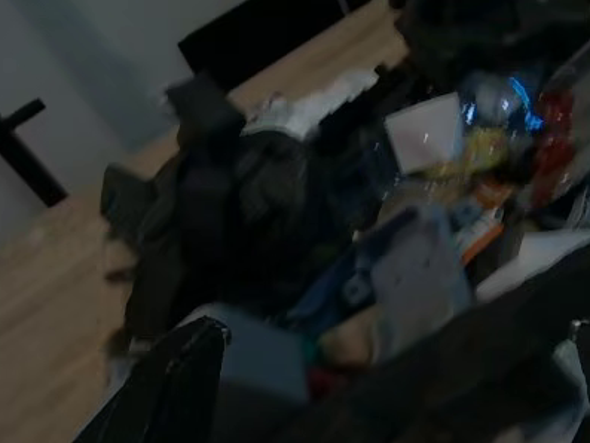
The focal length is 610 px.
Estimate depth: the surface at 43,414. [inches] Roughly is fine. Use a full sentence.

The surface at 43,414 sits 14 inches from the camera.

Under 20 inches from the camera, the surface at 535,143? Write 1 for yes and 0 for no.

1

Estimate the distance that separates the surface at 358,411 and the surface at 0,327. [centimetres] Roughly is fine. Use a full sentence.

The distance separating the surface at 358,411 and the surface at 0,327 is roughly 38 centimetres.

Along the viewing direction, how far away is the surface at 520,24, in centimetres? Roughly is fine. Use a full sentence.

The surface at 520,24 appears at a camera distance of 27 centimetres.

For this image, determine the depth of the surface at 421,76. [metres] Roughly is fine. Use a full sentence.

Seen from the camera, the surface at 421,76 lies at a depth of 0.29 metres.

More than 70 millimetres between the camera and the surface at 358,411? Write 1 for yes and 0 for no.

1

